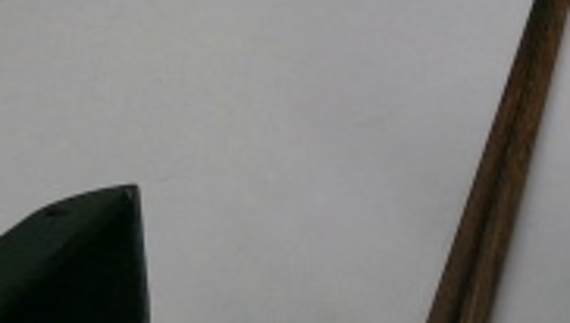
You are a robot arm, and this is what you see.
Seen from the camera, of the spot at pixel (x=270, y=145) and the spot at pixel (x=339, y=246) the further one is the spot at pixel (x=270, y=145).
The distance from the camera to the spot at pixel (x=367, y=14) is 20.8 centimeters.
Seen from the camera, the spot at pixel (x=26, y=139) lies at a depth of 20.9 centimeters.
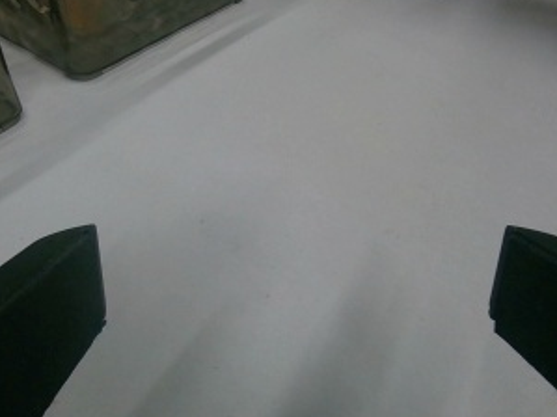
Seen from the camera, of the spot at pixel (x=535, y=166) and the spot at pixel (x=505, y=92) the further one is the spot at pixel (x=505, y=92).
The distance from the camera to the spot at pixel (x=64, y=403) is 10.9 centimeters.
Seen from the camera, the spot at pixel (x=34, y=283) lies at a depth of 6.3 centimeters.
